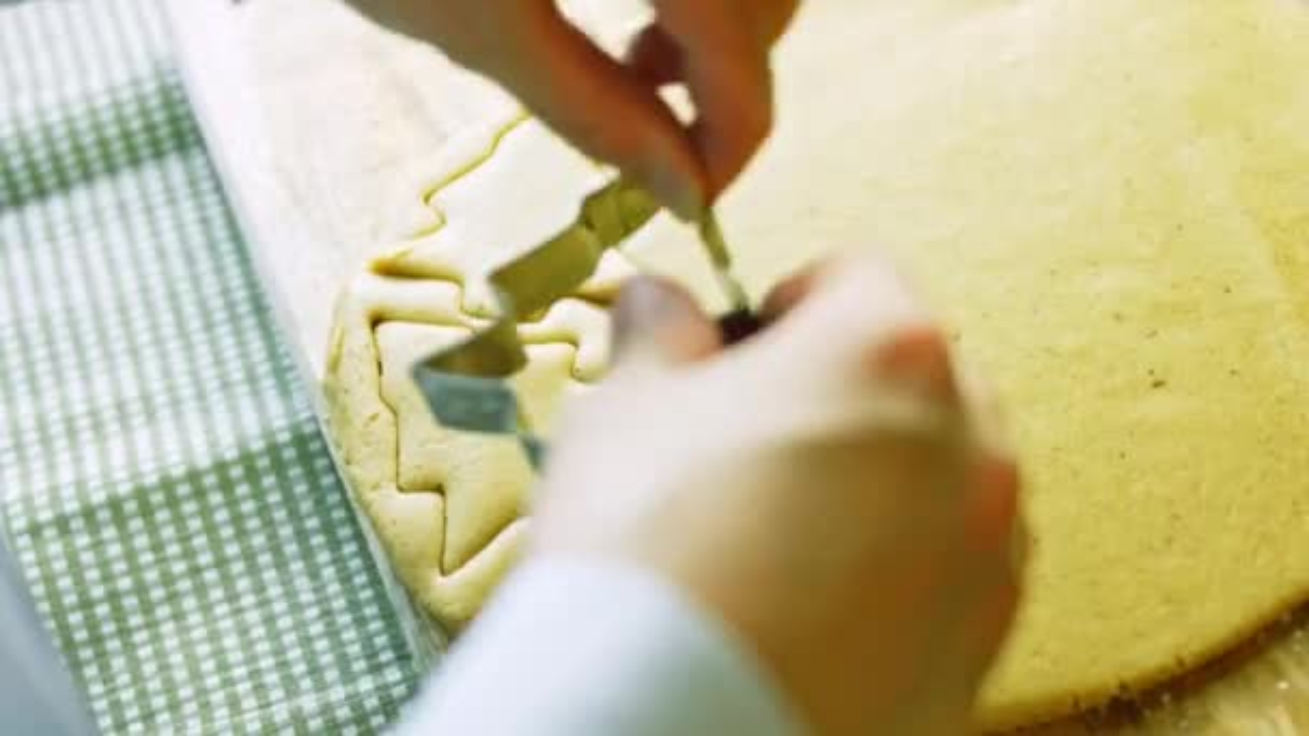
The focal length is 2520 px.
What is the depth value of the cut dough shape at 427,459, in cm? Answer in JSON. Answer: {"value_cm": 49.5}
